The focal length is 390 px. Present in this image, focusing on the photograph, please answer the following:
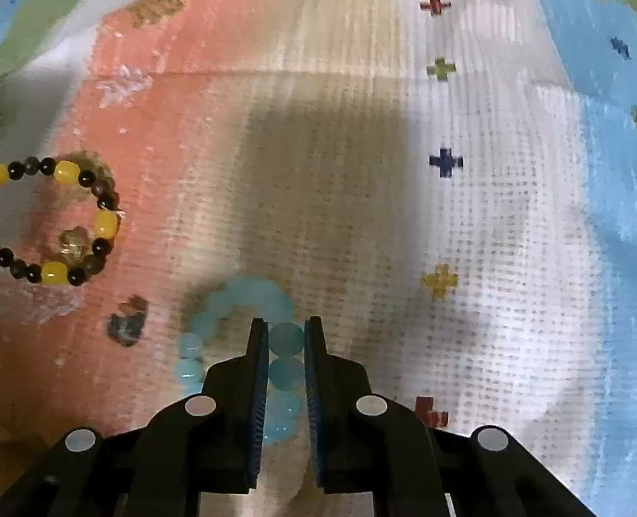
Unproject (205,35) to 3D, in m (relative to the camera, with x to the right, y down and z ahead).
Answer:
(-0.070, -0.142, 0.211)

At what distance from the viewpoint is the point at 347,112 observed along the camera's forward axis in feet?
0.607

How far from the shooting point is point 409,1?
0.204 m

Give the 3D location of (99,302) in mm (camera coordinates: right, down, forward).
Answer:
(-105, 22, 165)

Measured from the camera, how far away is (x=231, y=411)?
0.264 ft

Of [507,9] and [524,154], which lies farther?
[507,9]

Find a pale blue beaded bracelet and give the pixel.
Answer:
[229, 316]

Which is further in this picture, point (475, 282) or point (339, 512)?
point (475, 282)

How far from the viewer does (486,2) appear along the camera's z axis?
0.197 metres

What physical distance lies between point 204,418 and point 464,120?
0.572ft

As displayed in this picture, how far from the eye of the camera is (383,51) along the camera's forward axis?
19.5 cm

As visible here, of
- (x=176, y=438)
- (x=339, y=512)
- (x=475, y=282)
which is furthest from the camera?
(x=475, y=282)

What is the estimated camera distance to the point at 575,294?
148mm

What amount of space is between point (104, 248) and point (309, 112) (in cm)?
12.3

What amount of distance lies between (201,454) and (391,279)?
11.0 centimetres

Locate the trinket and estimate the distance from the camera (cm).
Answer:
(126,323), 16.1 cm

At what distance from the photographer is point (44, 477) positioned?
0.051 m

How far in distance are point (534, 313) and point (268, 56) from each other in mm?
192

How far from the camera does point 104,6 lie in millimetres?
237
